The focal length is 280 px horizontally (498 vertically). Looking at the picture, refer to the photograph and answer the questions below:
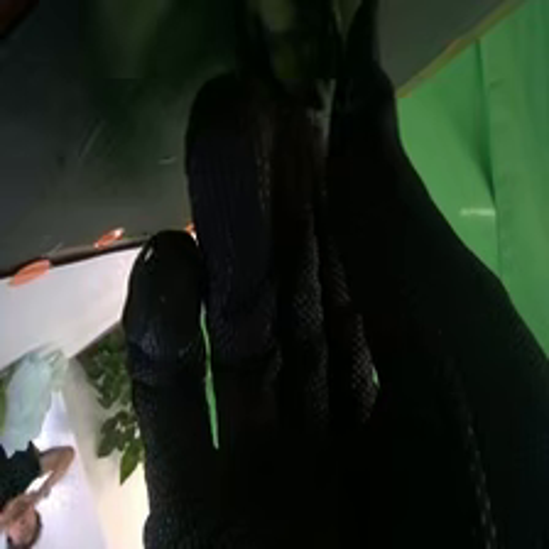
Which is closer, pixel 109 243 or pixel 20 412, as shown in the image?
pixel 109 243

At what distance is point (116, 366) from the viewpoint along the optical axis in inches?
101.80

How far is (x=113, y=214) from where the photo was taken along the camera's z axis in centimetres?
12.0

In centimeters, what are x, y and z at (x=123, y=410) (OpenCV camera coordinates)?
(-147.2, 74.5, 264.0)

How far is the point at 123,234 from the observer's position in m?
0.146

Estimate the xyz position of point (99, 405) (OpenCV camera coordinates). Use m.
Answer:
(-1.639, 0.690, 2.532)

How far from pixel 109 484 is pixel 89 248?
113.51 inches

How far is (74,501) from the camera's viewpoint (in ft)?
7.645

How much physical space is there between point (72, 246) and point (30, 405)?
165 mm

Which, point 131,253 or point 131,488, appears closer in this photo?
point 131,253

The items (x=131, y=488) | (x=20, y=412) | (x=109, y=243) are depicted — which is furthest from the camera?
(x=131, y=488)

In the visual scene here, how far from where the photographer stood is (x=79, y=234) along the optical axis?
115 millimetres

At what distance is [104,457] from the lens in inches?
96.56

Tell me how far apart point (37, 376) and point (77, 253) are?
0.513 ft

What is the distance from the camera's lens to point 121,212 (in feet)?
0.403

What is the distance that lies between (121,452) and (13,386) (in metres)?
2.775

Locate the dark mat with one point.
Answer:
[74, 172]

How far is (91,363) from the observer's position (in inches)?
100.25
